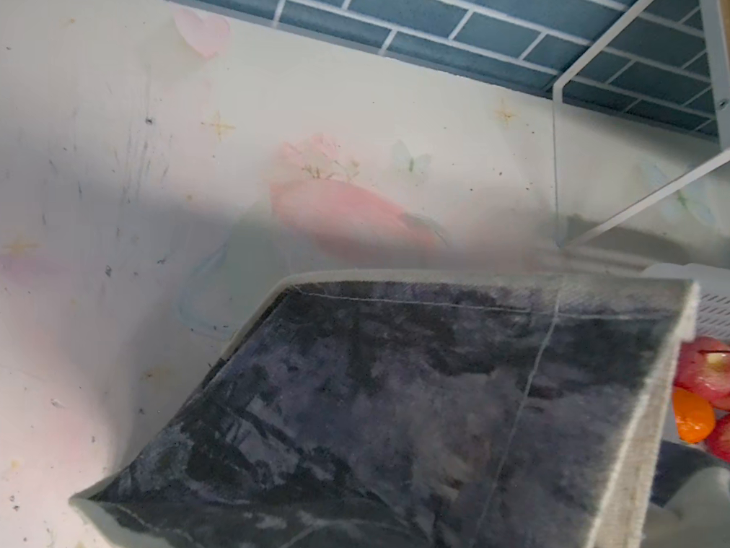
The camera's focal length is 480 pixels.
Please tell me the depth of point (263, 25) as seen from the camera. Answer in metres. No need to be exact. 0.51 m
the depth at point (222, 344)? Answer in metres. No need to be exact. 0.37 m
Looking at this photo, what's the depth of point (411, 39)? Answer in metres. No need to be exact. 0.59 m
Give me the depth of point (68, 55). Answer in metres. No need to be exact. 0.40 m
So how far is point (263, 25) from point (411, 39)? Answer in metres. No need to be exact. 0.17 m
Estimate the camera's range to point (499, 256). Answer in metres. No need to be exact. 0.55 m
